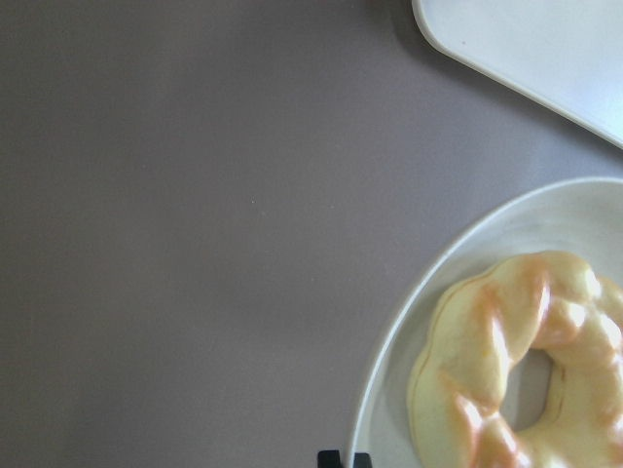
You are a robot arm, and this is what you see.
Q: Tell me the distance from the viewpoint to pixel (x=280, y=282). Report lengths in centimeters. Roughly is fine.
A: 27 cm.
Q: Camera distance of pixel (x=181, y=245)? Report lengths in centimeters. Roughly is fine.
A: 24 cm.
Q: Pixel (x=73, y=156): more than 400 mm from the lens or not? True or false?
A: False.
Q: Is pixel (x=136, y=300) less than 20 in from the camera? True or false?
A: True.
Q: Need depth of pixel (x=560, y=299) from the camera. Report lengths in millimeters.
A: 162 mm.
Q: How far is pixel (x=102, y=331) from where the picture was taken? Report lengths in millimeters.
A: 236 mm.
